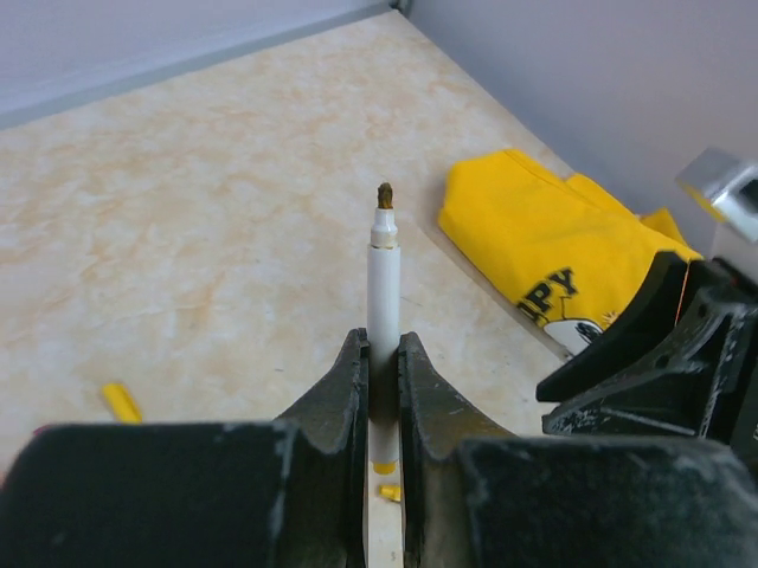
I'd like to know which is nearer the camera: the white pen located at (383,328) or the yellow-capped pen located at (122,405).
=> The white pen
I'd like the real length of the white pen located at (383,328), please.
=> 83 mm
